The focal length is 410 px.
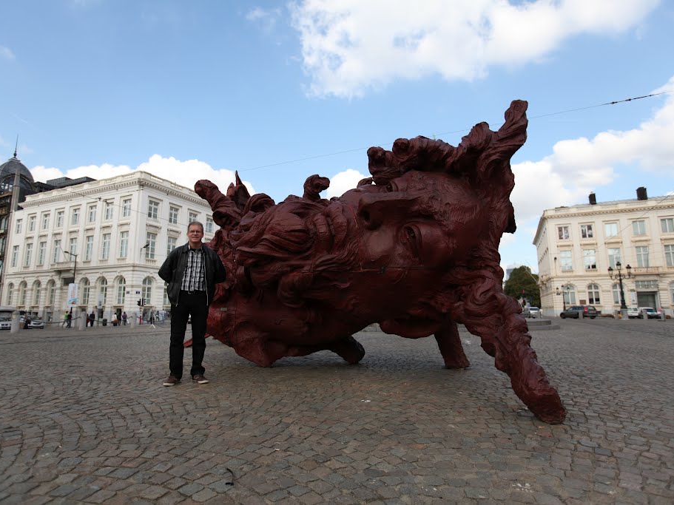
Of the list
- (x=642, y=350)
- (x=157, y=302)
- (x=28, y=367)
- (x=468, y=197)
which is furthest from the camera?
(x=157, y=302)

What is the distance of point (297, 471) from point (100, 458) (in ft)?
4.11

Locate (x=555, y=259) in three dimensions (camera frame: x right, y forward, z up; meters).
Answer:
(28.89, 54.84, -0.87)

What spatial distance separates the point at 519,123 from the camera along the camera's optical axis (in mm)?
4290

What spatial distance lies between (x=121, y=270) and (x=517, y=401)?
44.3 meters

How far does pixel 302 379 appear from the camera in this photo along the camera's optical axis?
4.96 metres

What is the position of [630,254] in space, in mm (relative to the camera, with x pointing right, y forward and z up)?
(35933, 50988, -264)

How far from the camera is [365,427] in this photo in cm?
318

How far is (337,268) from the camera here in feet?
14.7

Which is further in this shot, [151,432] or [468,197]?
[468,197]

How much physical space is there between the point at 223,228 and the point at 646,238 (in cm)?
5890

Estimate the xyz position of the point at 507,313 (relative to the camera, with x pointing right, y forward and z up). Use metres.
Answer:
(1.62, 3.92, -0.58)

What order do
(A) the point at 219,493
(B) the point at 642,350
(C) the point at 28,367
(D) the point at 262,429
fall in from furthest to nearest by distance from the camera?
1. (B) the point at 642,350
2. (C) the point at 28,367
3. (D) the point at 262,429
4. (A) the point at 219,493

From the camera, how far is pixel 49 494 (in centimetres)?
204

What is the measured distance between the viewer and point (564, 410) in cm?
330

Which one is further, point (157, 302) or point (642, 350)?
point (157, 302)

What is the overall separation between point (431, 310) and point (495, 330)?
0.86 meters

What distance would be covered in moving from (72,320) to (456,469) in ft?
116

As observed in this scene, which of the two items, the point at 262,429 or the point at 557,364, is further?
the point at 557,364

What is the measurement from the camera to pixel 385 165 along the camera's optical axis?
4949 millimetres

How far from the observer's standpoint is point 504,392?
4349 millimetres

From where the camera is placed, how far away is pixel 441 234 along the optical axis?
4.18m

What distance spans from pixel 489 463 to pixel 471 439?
0.41 metres
